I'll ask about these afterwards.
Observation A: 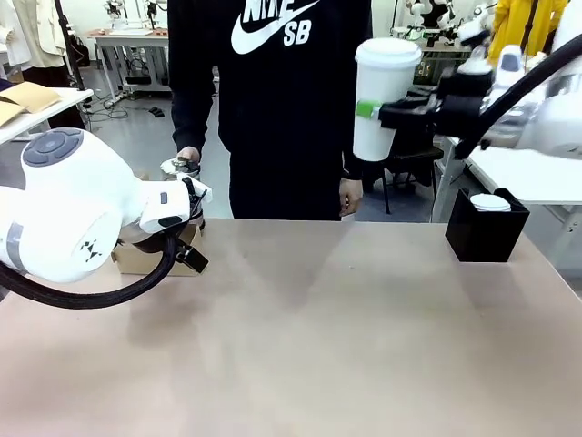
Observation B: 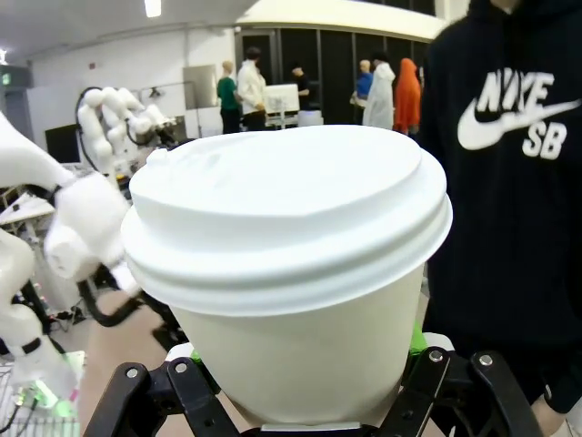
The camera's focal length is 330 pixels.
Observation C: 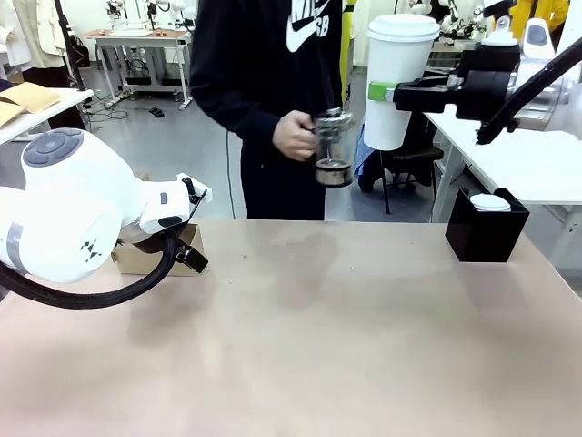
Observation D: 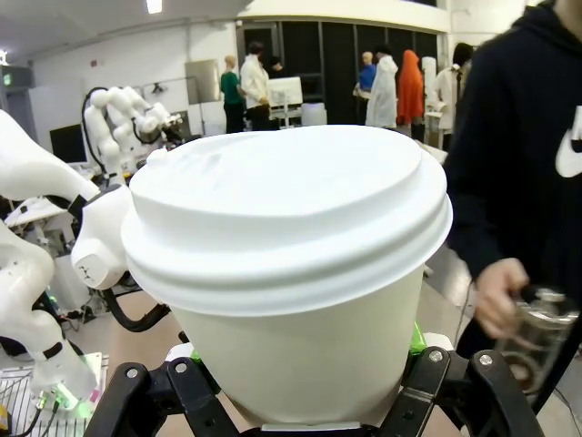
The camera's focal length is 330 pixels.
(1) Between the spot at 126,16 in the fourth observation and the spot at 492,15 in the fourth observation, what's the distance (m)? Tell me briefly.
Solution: Roughly 6.49 meters in a straight line.
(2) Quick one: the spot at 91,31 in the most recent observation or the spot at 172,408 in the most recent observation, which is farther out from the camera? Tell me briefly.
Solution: The spot at 91,31 in the most recent observation is farther.
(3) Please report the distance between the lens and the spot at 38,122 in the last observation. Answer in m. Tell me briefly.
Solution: Estimated at 4.67 meters.
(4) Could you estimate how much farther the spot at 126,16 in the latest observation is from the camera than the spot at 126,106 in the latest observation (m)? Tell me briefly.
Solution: It's 2.13 meters deeper.
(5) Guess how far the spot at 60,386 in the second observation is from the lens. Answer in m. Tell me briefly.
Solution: 0.61 meters or so.
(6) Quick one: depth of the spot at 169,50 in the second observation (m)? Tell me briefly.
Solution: The camera is 5.15 meters from the spot at 169,50 in the second observation.
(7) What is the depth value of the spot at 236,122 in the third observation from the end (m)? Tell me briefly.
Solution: Maybe 4.54 meters.
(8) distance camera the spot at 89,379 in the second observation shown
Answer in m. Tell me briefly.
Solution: Its depth is about 0.54 meters.
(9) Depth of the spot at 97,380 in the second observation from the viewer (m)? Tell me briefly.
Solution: 0.54 meters, roughly.
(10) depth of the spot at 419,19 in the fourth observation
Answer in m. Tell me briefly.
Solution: Roughly 5.79 meters.
